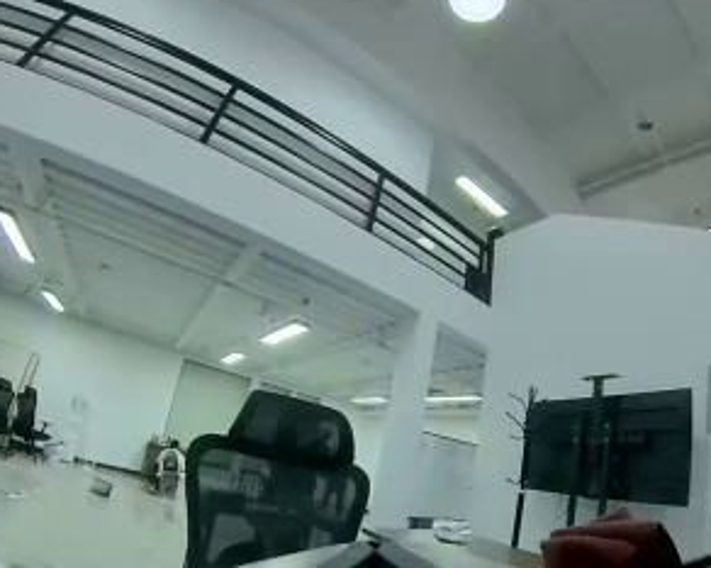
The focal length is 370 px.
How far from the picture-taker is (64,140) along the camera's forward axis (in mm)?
1941

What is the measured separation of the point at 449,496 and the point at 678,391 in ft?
8.48

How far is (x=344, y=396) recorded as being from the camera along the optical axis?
609.6 centimetres

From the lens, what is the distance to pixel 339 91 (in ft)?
12.36

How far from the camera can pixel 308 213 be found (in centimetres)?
274.9

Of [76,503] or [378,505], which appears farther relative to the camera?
[76,503]

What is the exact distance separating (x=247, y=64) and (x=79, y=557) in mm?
4334

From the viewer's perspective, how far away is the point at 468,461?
12.188 feet

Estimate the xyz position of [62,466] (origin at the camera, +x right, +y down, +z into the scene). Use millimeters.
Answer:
(-4676, 2601, 4446)

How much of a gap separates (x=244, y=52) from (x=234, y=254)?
1868 mm

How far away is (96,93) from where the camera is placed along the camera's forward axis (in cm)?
228.5

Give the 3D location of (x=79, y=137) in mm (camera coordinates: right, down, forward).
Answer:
(-1674, -967, 1991)

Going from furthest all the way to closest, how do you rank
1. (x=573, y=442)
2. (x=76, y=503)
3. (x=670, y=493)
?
(x=76, y=503), (x=573, y=442), (x=670, y=493)

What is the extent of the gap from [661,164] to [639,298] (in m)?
4.17

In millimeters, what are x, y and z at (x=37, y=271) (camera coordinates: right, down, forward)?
(-4341, -371, 4287)

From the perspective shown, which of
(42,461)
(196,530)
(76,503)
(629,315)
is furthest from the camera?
(42,461)

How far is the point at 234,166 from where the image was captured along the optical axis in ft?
8.23

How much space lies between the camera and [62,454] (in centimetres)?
467.0

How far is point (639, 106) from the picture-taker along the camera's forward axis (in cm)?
426.6

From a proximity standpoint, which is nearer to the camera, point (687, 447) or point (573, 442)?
point (687, 447)

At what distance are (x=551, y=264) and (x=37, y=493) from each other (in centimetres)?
603.9

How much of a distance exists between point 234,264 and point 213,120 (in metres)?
1.23

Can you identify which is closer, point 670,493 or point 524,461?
point 670,493
